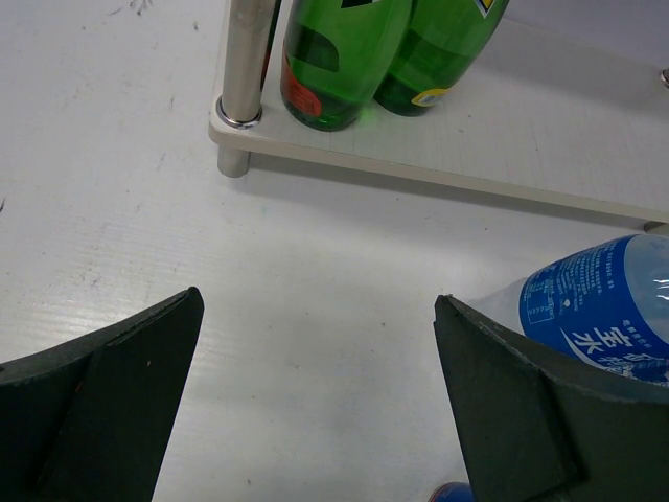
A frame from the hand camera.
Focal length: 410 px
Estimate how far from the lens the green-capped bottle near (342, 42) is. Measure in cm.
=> 22.0 cm
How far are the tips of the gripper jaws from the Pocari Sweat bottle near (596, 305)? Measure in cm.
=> 14.3 cm
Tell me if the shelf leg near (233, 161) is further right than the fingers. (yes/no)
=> no
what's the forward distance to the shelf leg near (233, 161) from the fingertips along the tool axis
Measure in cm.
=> 16.8 cm
